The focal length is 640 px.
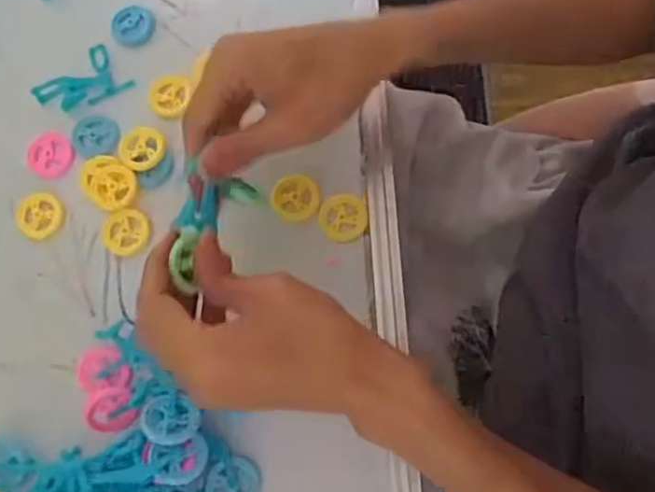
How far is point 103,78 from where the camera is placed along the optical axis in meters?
0.426

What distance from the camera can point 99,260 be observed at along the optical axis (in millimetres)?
395

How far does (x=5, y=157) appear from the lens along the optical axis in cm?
42.4

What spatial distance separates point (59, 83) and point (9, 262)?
0.123m

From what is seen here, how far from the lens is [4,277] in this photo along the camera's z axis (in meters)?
0.401

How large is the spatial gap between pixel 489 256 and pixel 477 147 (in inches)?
3.61

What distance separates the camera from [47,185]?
412 mm

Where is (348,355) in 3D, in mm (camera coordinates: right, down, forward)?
(10, 50, 293)

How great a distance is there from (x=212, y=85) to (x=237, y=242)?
0.689 feet

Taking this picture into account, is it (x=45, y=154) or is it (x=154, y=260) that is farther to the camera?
(x=45, y=154)

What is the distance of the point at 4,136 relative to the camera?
0.427 meters

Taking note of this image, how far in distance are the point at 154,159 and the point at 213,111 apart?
0.096m

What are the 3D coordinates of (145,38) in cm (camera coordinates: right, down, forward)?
(-12.7, -14.4, 43.7)

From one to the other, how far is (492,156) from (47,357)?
367 mm

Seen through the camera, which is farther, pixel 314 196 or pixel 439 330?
pixel 439 330

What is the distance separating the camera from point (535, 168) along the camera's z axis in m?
0.524

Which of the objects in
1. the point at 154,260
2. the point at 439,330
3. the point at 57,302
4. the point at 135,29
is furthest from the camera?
the point at 439,330

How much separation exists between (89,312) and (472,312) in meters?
0.286

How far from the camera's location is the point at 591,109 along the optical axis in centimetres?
53.1

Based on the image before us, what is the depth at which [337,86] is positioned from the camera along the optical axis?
335 mm

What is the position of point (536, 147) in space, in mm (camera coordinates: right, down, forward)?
(176, -82, 531)

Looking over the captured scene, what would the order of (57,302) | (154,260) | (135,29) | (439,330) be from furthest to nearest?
(439,330) > (135,29) > (57,302) > (154,260)

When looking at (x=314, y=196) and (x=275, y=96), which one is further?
(x=314, y=196)
